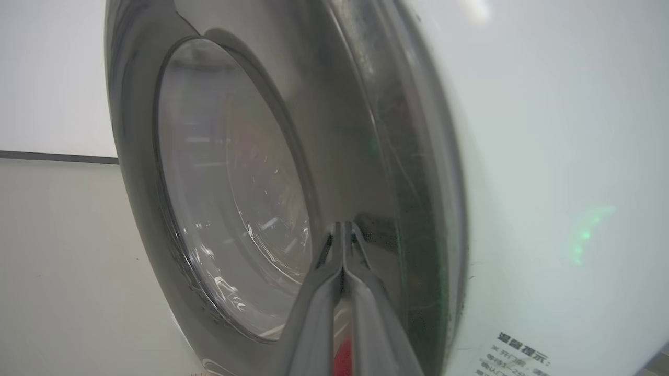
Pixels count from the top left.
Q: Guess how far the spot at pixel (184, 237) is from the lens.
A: 33.7 centimetres
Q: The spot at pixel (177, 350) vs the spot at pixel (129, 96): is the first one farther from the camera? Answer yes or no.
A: yes
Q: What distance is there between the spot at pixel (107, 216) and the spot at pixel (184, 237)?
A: 94.2 centimetres
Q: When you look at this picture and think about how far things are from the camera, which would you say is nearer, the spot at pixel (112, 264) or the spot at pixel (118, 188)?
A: the spot at pixel (112, 264)
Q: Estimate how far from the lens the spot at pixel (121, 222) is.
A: 96.4 centimetres
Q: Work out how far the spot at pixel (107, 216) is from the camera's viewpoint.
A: 97.3 centimetres
